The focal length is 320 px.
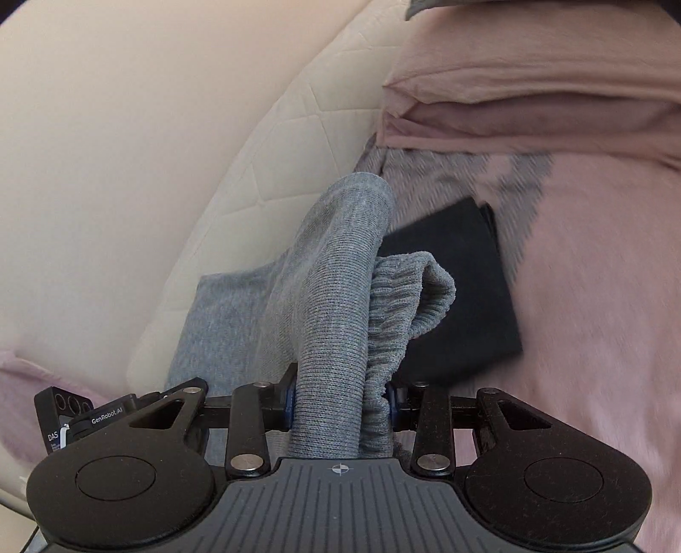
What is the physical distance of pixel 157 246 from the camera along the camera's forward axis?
0.59 m

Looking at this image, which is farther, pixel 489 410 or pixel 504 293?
pixel 504 293

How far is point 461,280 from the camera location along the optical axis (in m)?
0.32

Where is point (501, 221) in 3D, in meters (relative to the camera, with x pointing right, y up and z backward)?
(0.183, 0.083, -0.322)

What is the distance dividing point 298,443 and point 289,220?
0.53 metres

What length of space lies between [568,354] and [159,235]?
2.324ft

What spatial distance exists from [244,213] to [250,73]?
0.34 m

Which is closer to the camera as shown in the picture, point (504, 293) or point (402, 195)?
point (504, 293)

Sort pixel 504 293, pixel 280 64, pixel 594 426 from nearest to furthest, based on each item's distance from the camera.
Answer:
pixel 594 426, pixel 504 293, pixel 280 64

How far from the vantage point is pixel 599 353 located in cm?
19.1

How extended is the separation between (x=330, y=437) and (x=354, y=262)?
62 mm

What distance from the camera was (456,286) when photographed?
0.32 meters

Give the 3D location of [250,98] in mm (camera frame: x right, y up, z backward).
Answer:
(-199, 433, -581)

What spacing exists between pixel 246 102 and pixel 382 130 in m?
0.31

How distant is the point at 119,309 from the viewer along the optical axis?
0.57m

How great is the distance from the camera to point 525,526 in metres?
0.04

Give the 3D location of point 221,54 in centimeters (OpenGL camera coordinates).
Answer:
(-25.9, 52.2, -50.5)

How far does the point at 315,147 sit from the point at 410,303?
549mm

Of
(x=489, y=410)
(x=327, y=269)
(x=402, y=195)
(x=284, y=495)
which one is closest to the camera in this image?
(x=284, y=495)

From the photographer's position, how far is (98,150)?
17.33 inches

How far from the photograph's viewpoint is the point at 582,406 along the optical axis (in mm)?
187

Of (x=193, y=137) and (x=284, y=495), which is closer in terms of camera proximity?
(x=284, y=495)

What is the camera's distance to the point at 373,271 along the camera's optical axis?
0.12m
